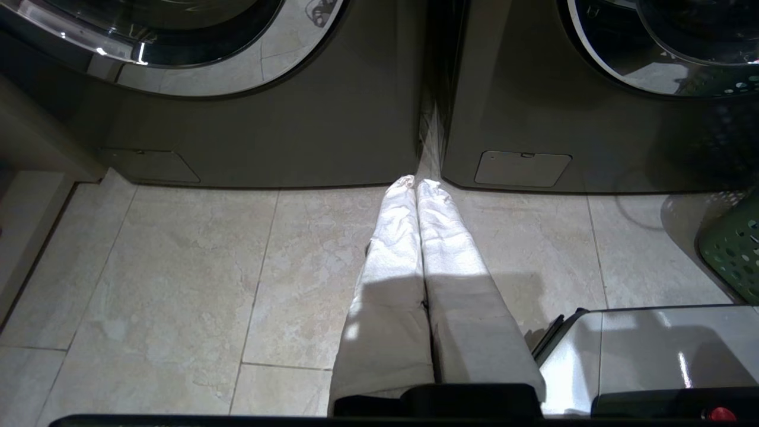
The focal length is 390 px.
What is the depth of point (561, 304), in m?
0.734
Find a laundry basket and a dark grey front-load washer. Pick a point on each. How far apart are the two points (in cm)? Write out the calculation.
Laundry basket: pixel (728, 241), depth ≈ 68.1 cm
Dark grey front-load washer: pixel (214, 92), depth ≈ 60.0 cm
Gap in the image plane ≈ 91.3 cm
Depth gap = 68.1 − 60.0 = 8.1 cm
Total distance = √(gap in the image plane² + depth gap²) = √(91.3² + 8.1²) = 91.7 cm
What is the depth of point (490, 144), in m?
0.704
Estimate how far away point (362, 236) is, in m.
0.828
